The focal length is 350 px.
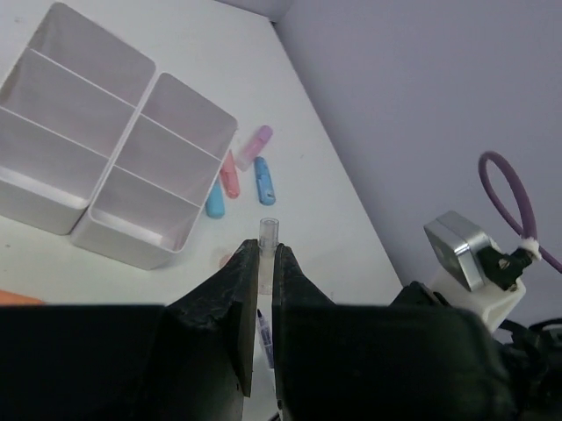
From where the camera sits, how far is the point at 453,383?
30 mm

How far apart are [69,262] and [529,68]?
0.696m

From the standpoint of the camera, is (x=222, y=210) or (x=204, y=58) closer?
(x=222, y=210)

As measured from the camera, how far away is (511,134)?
576 mm

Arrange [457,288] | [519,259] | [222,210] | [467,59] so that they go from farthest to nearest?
[467,59] > [222,210] > [457,288] > [519,259]

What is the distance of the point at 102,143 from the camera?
0.349 meters

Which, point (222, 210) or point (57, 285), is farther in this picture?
point (222, 210)

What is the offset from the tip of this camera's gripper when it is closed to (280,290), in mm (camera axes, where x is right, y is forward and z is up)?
(6, -58, -4)

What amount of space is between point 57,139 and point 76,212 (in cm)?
6.5

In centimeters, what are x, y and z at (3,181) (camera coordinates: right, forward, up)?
(-22.0, 27.0, 2.5)

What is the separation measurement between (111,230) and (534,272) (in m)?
0.668

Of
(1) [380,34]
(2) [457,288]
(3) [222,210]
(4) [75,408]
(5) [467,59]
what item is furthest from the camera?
(1) [380,34]

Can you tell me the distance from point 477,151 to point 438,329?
68.3cm

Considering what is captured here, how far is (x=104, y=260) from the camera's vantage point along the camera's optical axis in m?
0.358

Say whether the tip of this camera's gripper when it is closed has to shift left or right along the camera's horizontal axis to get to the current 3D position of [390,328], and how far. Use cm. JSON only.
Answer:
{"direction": "right", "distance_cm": 1.6}

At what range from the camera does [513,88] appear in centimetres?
56.1

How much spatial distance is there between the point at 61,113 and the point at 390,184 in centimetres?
60.2

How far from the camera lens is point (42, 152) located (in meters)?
0.308

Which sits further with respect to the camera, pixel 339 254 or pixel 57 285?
pixel 339 254

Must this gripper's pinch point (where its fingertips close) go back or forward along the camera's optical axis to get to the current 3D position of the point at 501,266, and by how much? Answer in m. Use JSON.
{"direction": "forward", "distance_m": 0.051}

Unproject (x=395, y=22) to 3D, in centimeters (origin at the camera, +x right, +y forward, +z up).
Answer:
(22.1, 65.9, 36.9)

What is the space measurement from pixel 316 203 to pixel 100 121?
1.293 ft

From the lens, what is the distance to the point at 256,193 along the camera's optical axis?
1.792 ft

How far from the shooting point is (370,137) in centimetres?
74.3

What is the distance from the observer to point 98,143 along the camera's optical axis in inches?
13.79

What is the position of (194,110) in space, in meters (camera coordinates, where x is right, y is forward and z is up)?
(-0.093, 0.370, 0.111)

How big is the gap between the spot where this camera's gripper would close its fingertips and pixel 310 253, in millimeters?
428
